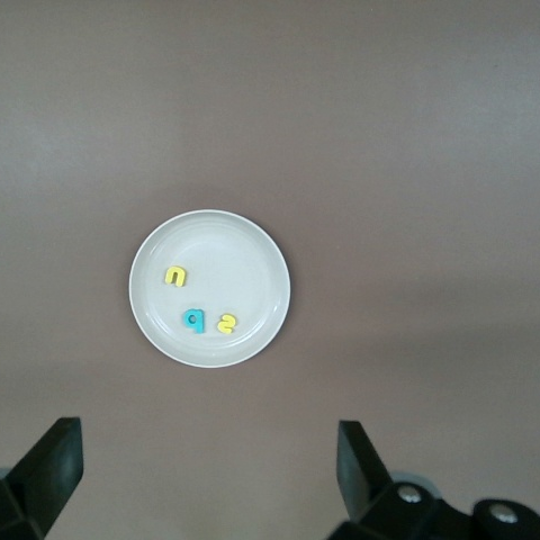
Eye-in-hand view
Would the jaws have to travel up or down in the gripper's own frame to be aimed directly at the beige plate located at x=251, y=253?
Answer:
up
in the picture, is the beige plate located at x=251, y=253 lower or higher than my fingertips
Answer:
higher
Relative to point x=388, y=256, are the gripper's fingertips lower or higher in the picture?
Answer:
lower
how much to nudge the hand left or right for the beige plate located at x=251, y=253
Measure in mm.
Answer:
26 mm right
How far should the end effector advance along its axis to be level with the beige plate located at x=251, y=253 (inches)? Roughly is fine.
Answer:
15 in
